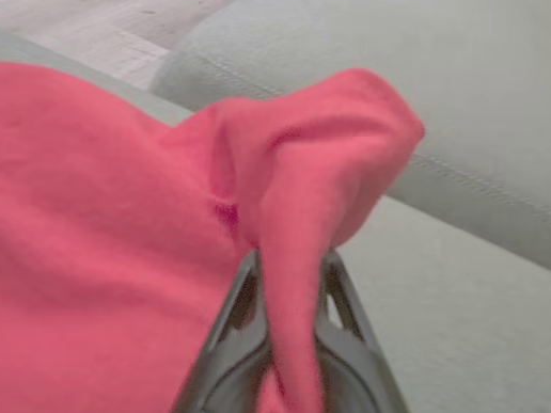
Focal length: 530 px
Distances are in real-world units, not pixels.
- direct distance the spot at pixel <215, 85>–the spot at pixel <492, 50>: 36.2 cm
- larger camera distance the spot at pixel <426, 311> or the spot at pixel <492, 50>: The spot at pixel <492, 50>
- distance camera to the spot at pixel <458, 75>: 55.1 cm
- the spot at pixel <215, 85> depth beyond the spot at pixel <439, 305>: 23.2 cm
